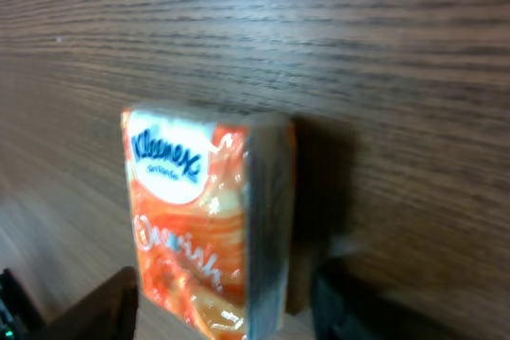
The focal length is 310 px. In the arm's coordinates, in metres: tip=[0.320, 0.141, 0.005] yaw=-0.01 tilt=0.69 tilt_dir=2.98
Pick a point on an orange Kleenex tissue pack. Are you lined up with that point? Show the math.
Orange Kleenex tissue pack: at (211, 155)
Where the gripper would land if lowered straight down: (224, 281)
Offset right in the picture: about 0.003 m
Offset up in the picture: about 0.043 m
Picture right, in the arm's axes = (cos(yaw), sin(yaw)) = (cos(-0.01), sin(-0.01)) = (1.000, -0.010)
Picture up, in the arm's axes = (-sin(yaw), cos(yaw)) = (0.010, 1.000)
Move = offset right * picture right + offset up * picture up = 0.003 * (1.000, -0.010) + 0.043 * (0.010, 1.000) = (0.003, 0.043) m
New position = tip + move = (0.320, 0.141) + (0.003, 0.043) = (0.323, 0.184) m
Length of the move = sqrt(0.003^2 + 0.043^2) = 0.043 m
Lined up (within 0.02 m)? 0.043 >= 0.02, so no
